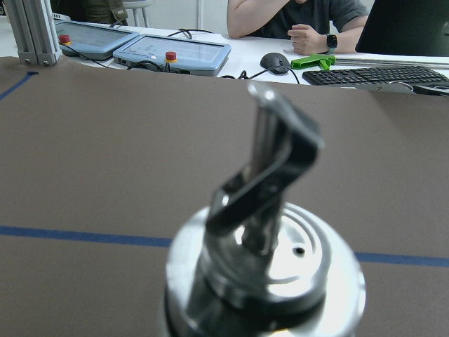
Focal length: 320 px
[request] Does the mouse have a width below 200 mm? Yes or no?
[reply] Yes
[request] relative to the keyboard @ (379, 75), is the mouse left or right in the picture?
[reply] Left
